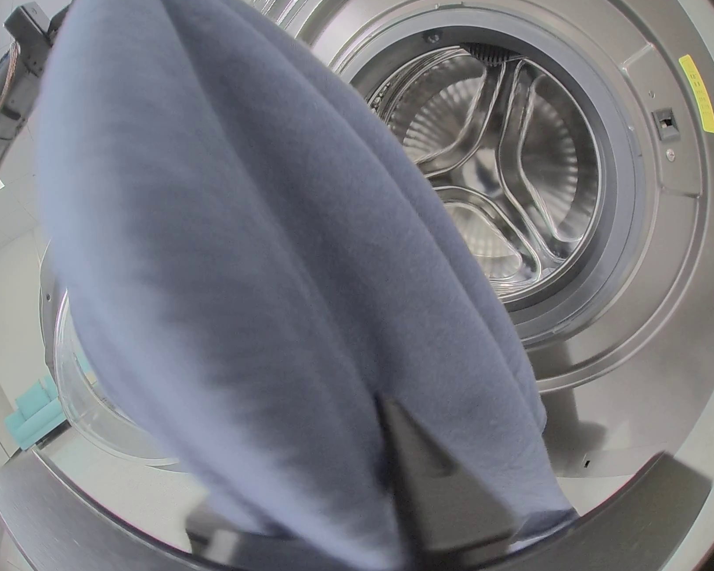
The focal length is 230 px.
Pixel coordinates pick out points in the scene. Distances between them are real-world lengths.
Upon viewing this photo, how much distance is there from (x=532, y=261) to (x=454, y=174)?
0.24 meters

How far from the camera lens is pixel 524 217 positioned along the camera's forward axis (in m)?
0.37

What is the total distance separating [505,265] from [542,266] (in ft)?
0.25

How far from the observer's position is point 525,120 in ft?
0.94

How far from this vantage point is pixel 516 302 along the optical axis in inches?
9.45

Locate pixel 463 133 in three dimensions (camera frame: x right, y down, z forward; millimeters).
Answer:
(203, -283, 355)

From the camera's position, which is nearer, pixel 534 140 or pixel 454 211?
pixel 534 140

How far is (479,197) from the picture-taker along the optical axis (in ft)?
1.32

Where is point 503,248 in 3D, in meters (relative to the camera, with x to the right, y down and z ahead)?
(0.305, -0.073, 0.424)

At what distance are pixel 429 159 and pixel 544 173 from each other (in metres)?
0.23

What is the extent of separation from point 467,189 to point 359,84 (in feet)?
1.04

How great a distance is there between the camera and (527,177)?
329 millimetres

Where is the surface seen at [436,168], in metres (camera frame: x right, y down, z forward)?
(0.167, -0.240, 0.424)

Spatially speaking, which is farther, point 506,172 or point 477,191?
point 477,191

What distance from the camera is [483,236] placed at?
438 mm

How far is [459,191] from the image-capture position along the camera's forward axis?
420 mm

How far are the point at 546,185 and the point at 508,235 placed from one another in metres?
0.12

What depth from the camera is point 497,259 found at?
436 mm

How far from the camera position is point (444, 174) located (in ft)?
1.38

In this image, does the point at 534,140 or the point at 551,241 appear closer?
the point at 534,140

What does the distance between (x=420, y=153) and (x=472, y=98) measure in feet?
0.50
